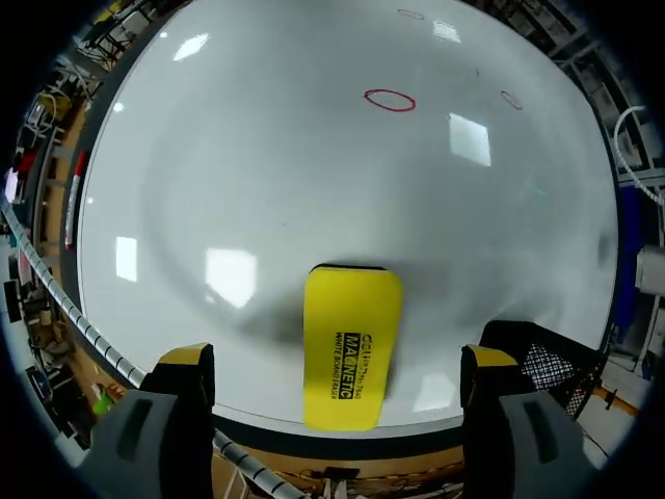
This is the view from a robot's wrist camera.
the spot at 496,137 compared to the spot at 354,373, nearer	The spot at 354,373.
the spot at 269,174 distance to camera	0.127m.
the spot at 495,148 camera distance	0.129m.
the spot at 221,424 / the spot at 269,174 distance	0.224m.
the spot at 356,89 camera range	0.125m.
